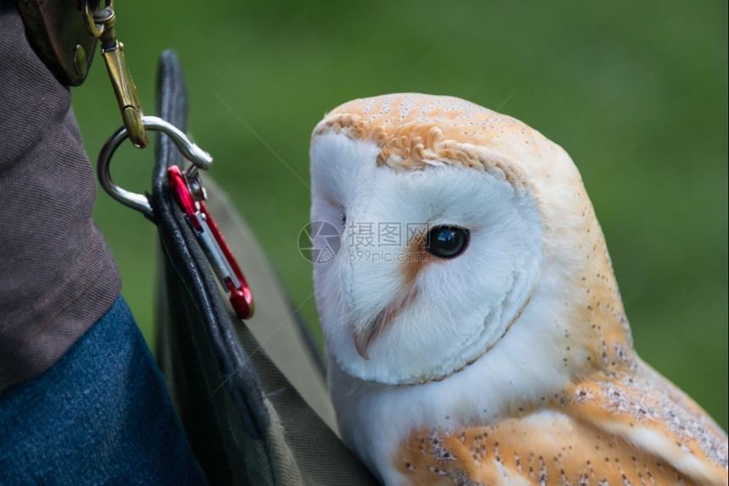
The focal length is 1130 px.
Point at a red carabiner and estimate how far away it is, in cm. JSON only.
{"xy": [213, 245], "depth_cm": 28.7}
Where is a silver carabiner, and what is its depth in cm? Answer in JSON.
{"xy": [123, 135], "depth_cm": 28.1}
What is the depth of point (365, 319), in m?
0.314
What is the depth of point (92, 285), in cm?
26.4
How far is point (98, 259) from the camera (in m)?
0.267
